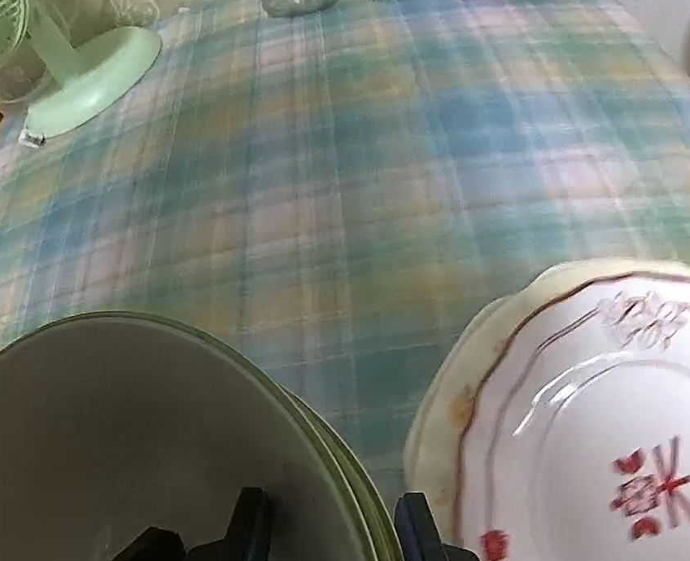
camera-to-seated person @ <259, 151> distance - Not in view
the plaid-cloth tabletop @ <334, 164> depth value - 32.6 cm
